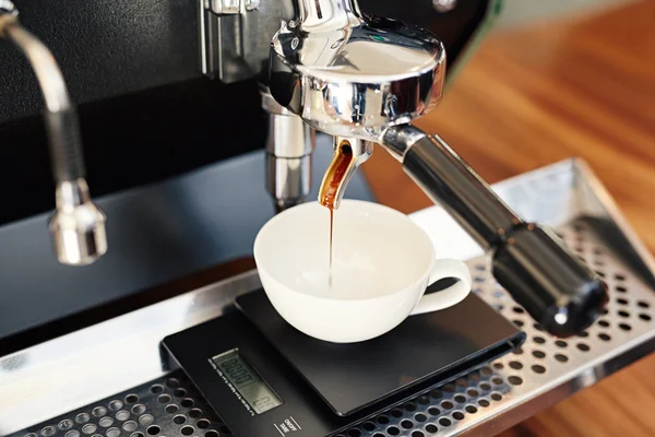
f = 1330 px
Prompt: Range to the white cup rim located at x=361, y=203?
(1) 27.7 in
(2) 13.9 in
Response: 1

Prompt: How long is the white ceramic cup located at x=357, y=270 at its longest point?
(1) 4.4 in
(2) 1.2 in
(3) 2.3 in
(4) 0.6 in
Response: 1

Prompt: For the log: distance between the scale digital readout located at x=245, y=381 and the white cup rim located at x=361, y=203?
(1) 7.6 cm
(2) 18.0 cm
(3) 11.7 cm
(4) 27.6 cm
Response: 3

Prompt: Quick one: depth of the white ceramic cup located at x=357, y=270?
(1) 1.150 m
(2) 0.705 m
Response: 2

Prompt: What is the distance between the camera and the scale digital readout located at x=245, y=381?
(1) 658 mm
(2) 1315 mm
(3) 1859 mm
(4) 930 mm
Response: 1

